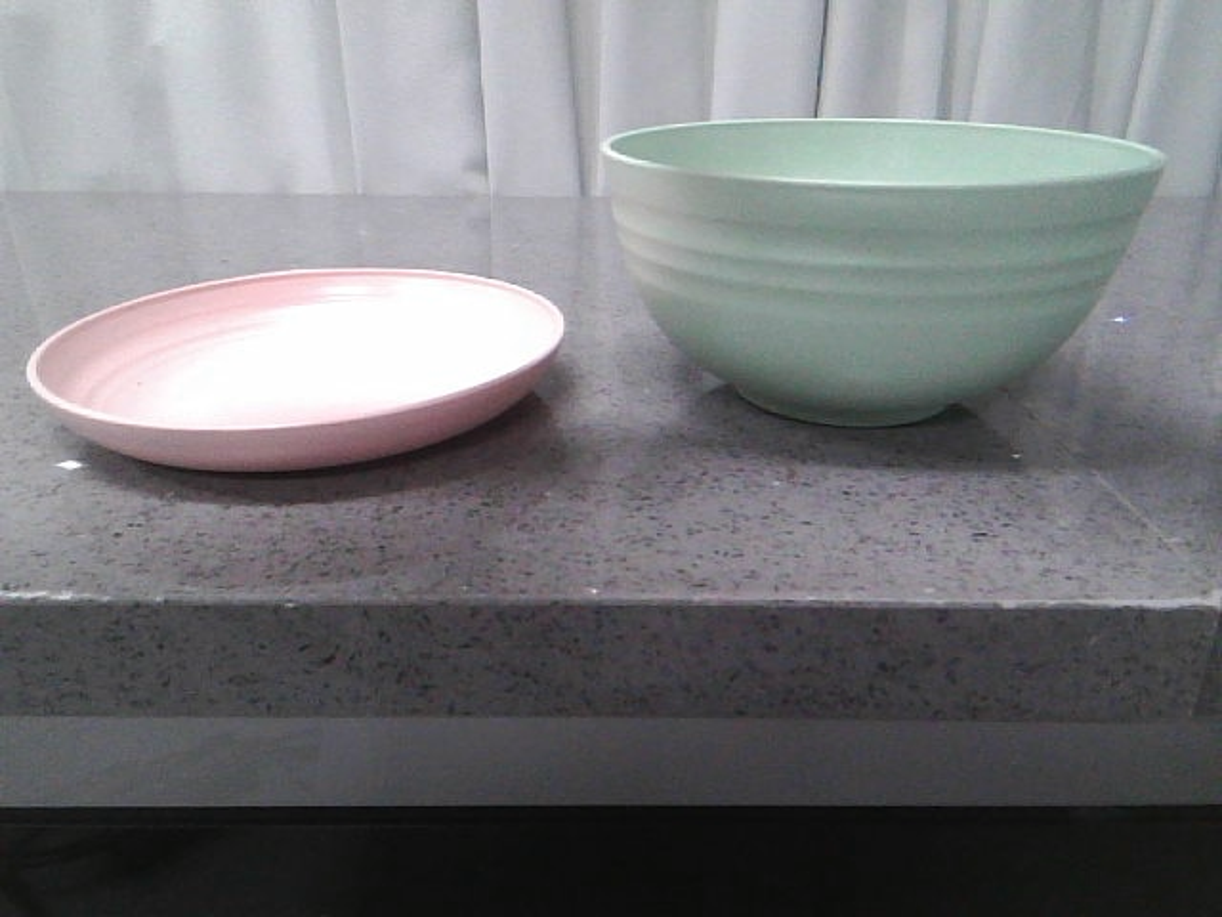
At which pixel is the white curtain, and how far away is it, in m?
(98, 96), 0.804 m
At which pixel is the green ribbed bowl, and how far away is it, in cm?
(833, 272), 28.1 cm
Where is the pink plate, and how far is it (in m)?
(174, 379), 0.394 m
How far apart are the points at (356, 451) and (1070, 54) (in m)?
0.77
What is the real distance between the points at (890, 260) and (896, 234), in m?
0.008
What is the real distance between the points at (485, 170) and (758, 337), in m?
0.59
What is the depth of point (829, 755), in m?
0.29
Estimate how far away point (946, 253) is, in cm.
27.5
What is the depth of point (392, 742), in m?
0.29
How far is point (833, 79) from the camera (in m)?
0.80
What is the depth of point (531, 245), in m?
0.85
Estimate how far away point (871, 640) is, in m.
0.25
